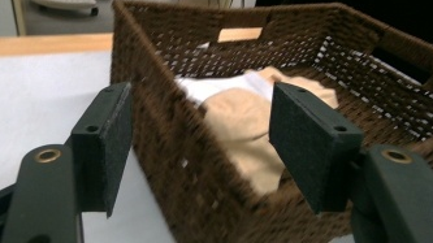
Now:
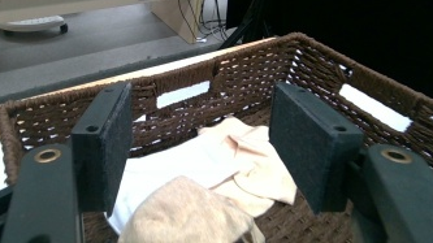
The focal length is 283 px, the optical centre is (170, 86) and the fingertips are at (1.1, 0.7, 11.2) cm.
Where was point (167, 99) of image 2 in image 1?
[227, 34]
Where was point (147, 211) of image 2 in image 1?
[214, 101]
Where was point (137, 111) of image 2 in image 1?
[204, 37]
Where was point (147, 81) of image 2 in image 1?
[217, 11]
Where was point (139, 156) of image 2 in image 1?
[197, 79]
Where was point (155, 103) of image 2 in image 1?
[218, 34]
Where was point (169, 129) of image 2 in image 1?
[222, 63]
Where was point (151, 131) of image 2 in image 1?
[211, 58]
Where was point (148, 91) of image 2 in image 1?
[217, 20]
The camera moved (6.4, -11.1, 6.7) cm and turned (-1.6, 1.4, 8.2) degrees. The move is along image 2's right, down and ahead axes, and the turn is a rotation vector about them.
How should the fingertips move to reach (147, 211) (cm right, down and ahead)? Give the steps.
Match in image 1: (214, 101)
Lens distortion: small
With the camera's turn undone = (214, 101) rotated by (1.6, -1.4, -8.2) degrees = (208, 87)
Disparity in y = 87 - 211 = -124 px
Pixels from centre = 87 - 86 = 1 px
Depth = (focal length * move down - pixels from centre * move ahead) / disparity = (283 * (-11.1) - 1 * 6.7) / (-124) = (-3141.3 - 6.7) / (-124) = -3148 / (-124) = 25.4 cm
Right of the camera = (x - centre x) * depth / focal length = (147 - 170) * 25.4 / 283 = -2.1 cm
Down from the camera = (y - centre y) * depth / focal length = (211 - 86) * 25.4 / 283 = 11.2 cm
Offset = (right, down, depth) - fingertips = (-2.1, 11.2, 25.4) - (1.1, 0.7, 11.2) = (-3.2, 10.5, 14.2) cm
If I closed now, would that point be between the fingertips? no
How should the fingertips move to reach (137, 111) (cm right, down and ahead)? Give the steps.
Match in image 1: (204, 37)
Lens distortion: small
With the camera's turn undone = (204, 37) rotated by (1.6, -1.4, -8.2) degrees = (189, 25)
Disparity in y = 25 - 111 = -86 px
Pixels from centre = 25 - 86 = -61 px
Depth = (focal length * move down - pixels from centre * move ahead) / disparity = (283 * (-11.1) - (-61) * 6.7) / (-86) = (-3141.3 - (-408.7)) / (-86) = -2732.6 / (-86) = 31.8 cm
Right of the camera = (x - centre x) * depth / focal length = (137 - 170) * 31.8 / 283 = -3.7 cm
Down from the camera = (y - centre y) * depth / focal length = (111 - 86) * 31.8 / 283 = 2.8 cm
Offset = (right, down, depth) - fingertips = (-3.7, 2.8, 31.8) - (1.1, 0.7, 11.2) = (-4.8, 2.1, 20.6) cm
If I closed now, would that point be between the fingertips? no
